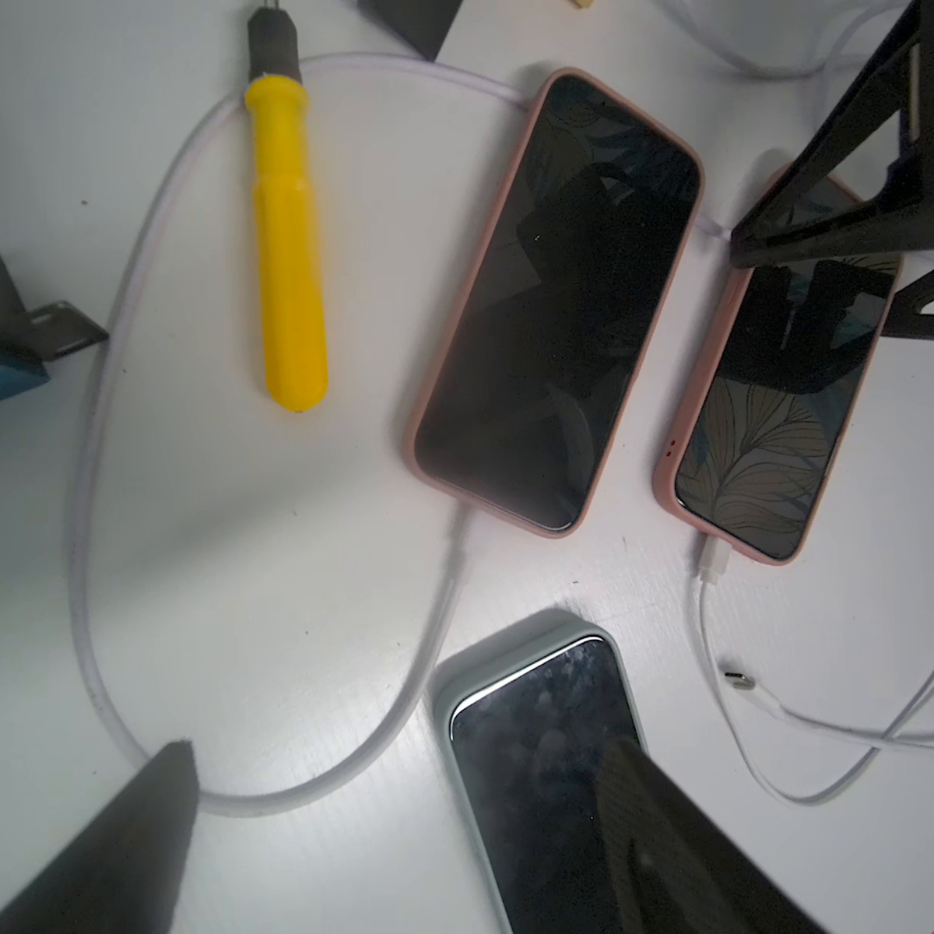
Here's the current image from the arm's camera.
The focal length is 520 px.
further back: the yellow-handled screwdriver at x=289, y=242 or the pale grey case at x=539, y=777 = pale grey case
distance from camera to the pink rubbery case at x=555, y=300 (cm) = 18.6
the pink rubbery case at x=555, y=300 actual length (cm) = 14.8
